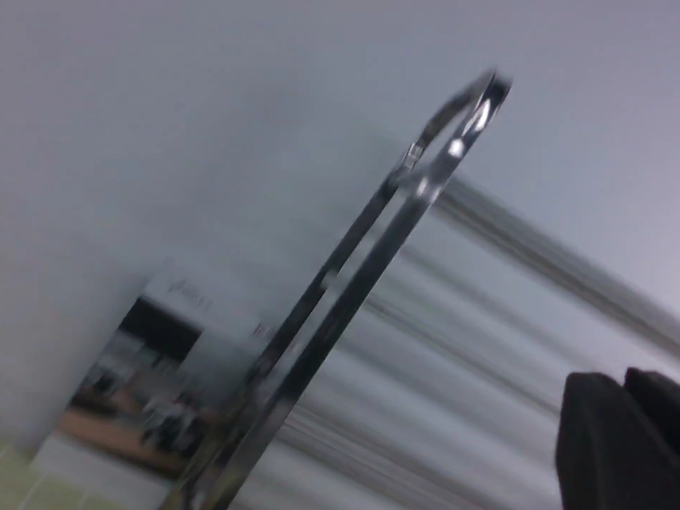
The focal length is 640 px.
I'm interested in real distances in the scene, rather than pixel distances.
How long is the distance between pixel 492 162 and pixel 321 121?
0.20m

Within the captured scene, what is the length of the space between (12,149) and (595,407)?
0.69 m

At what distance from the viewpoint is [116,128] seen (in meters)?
0.68

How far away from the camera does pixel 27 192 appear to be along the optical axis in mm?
668

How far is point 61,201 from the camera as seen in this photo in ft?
2.21

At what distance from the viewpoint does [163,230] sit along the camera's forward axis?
68.9cm

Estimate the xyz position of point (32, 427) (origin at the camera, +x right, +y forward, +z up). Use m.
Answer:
(-0.321, 0.686, -0.181)

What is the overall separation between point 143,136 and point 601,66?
52.9 centimetres

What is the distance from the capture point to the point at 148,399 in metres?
0.67

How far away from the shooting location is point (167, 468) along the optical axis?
0.68 meters

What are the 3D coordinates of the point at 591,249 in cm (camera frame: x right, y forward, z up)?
(30.7, 76.8, 0.6)

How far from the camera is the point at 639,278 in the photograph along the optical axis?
0.78 metres

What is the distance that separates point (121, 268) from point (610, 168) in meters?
0.57

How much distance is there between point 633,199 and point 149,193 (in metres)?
0.56

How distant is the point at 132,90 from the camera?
2.213 ft

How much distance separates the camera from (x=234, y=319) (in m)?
0.69

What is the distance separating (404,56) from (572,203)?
0.873ft

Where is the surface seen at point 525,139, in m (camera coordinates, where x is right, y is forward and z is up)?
(0.217, 0.744, 0.135)
